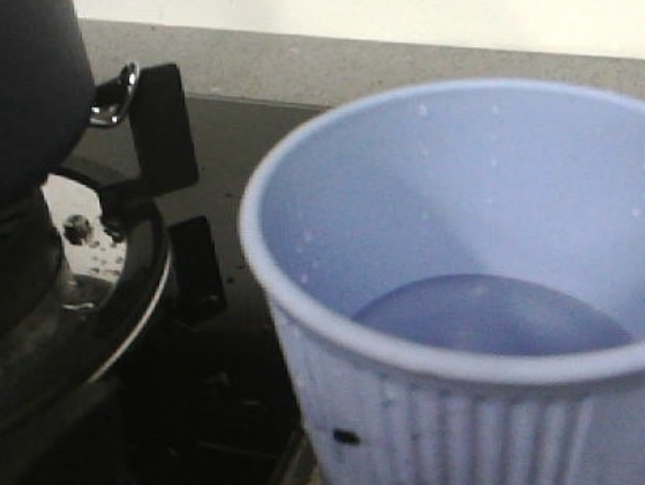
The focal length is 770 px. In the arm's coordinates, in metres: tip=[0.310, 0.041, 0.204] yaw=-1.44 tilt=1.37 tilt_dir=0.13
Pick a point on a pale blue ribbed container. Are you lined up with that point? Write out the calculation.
Pale blue ribbed container: pixel (499, 482)
Spot straight below the gripper: below the picture
Error right in the picture: about 0.009 m
Error up in the picture: about -0.018 m (measured in the arm's xy plane; from this camera angle, the point appears above the landing spot)
Picture right, in the arm's axes = (cos(yaw), sin(yaw)) = (cos(-1.44), sin(-1.44)) = (0.130, -0.991)
Picture up, in the arm's axes = (-sin(yaw), cos(yaw)) = (0.991, 0.130)
Move = error right * picture right + error up * picture up = 0.009 * (0.130, -0.991) + (-0.018) * (0.991, 0.130) = (-0.017, -0.011) m
Target = tip + move = (0.310, 0.041) + (-0.017, -0.011) = (0.293, 0.030) m
Distance to move = sqrt((-0.017)^2 + (-0.011)^2) = 0.02025 m
Lined up (within 0.02 m)? 0.02025 >= 0.02, so no
